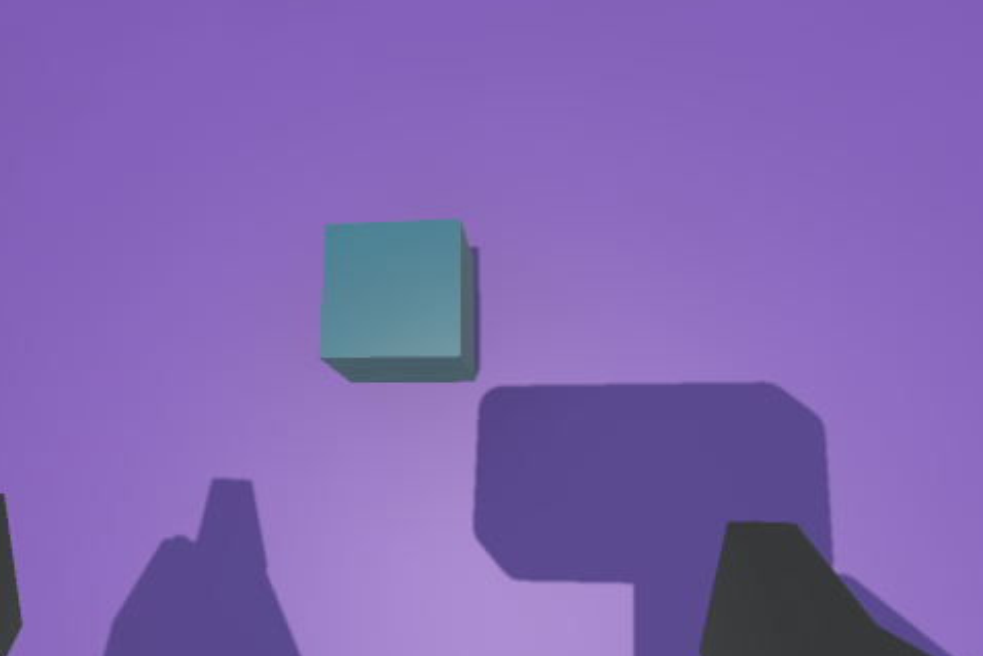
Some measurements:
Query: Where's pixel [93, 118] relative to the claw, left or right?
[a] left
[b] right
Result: a
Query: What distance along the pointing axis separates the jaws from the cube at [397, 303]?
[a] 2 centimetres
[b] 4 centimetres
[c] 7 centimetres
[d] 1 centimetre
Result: c
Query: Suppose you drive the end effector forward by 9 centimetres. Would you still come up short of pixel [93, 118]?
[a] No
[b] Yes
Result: b
